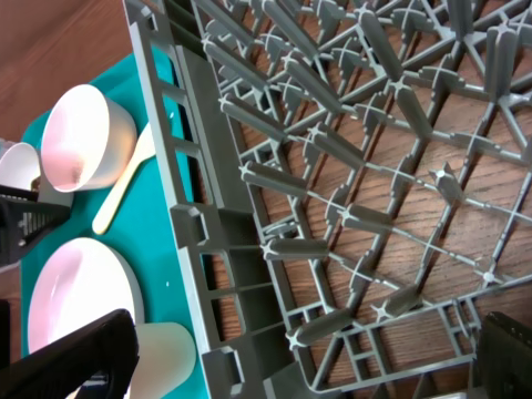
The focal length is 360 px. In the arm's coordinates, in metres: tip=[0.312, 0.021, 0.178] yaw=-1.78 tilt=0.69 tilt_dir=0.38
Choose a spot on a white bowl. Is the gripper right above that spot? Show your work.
White bowl: pixel (85, 287)
Spot straight below the gripper: (398, 284)
Gap right in the picture: about -0.368 m
Gap up in the picture: about -0.028 m
Picture right, in the arm's axes = (cos(yaw), sin(yaw)) = (cos(-1.78), sin(-1.78)) = (-0.208, -0.978)
Picture up, in the arm's axes = (-sin(yaw), cos(yaw)) = (0.978, -0.208)
Move = gap right * picture right + gap up * picture up = -0.368 * (-0.208, -0.978) + (-0.028) * (0.978, -0.208) = (0.049, 0.366) m
Target = tip + move = (0.312, 0.021) + (0.049, 0.366) = (0.361, 0.387) m
Distance to move = sqrt(0.049^2 + 0.366^2) = 0.369 m
Lined up (within 0.02 m)? 0.369 >= 0.02, so no
